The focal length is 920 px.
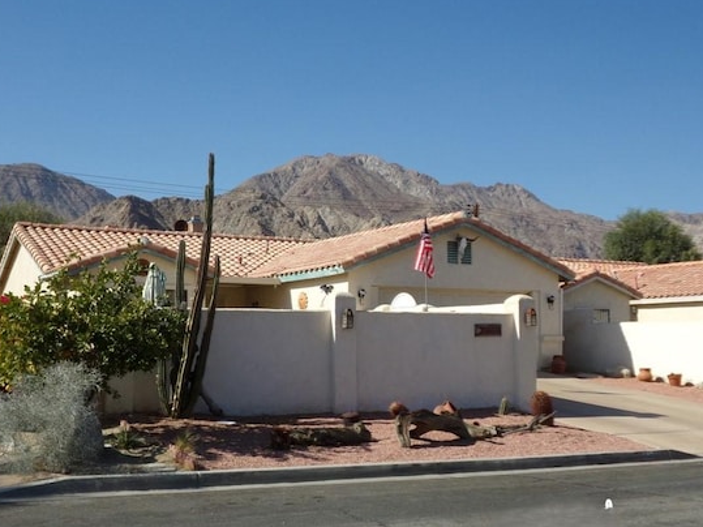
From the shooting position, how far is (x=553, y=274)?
92.7ft

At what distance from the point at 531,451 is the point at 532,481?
7.14 feet

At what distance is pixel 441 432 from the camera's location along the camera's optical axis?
16.0 metres

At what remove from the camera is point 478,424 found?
16.9 metres

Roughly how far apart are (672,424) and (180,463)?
1132cm

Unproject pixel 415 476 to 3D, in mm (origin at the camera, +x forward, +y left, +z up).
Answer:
(13191, -920, -3070)

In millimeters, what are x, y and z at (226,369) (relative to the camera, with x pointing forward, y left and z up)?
(16870, 2309, -1961)

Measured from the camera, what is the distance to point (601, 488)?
1220 centimetres

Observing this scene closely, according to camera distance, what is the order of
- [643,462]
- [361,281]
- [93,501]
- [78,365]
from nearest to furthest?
[93,501] → [78,365] → [643,462] → [361,281]

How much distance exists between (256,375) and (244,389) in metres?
0.35

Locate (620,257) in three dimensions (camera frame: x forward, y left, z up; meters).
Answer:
(60.52, -17.60, 0.38)

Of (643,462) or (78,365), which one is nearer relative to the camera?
(78,365)

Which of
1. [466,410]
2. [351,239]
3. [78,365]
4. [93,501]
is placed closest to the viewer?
[93,501]

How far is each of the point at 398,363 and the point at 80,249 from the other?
10.4 metres

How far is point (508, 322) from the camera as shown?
19670mm

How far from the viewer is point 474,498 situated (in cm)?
1121

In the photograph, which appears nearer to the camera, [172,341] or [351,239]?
[172,341]

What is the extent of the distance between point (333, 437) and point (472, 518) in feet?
16.0

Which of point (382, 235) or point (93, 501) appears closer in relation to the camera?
point (93, 501)

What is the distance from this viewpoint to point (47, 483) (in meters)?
10.9

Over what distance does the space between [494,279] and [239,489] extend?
16245 millimetres

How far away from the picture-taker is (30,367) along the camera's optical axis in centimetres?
1310

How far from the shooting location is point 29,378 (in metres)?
12.8
